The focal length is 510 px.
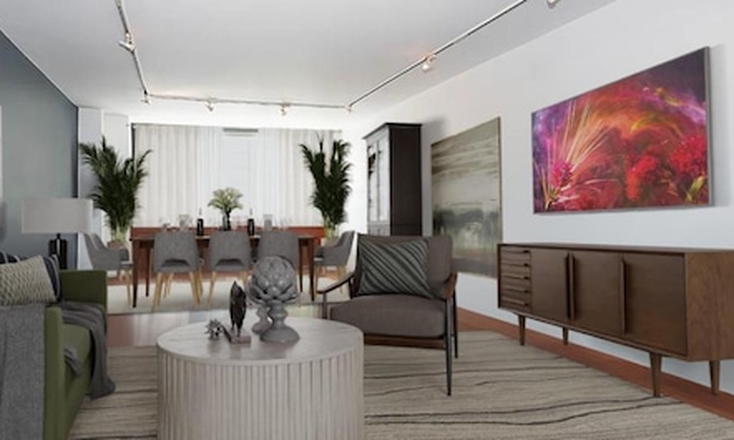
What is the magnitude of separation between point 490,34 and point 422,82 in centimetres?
163

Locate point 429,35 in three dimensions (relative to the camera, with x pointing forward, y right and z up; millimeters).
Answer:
(4860, 547, 1687)

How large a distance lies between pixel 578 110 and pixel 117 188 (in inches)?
253

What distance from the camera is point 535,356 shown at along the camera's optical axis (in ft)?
12.8

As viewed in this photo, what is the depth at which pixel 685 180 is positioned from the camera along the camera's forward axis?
3525 millimetres

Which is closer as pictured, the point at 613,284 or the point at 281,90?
the point at 613,284

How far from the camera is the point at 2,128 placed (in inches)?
169

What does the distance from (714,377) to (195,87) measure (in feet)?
19.0

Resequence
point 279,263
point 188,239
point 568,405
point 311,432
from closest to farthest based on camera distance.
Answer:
point 311,432, point 279,263, point 568,405, point 188,239

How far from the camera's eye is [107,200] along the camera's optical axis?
24.7 feet

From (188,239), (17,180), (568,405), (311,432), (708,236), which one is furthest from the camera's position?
(188,239)

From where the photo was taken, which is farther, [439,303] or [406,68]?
[406,68]

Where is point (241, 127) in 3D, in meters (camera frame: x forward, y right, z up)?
(9.21, -2.31, 1.70)

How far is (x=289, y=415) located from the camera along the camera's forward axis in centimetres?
185

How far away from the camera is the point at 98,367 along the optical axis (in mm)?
2652

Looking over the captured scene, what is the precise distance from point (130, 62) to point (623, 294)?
16.6 ft

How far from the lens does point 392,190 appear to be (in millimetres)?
6817

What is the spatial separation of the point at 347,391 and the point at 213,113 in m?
6.80

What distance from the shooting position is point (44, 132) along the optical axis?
18.6 feet

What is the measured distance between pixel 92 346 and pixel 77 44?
346 centimetres

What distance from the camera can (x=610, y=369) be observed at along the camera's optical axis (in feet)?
11.9

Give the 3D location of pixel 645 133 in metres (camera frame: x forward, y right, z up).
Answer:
(3.79, 1.89, 0.59)

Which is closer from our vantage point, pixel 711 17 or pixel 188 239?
pixel 711 17
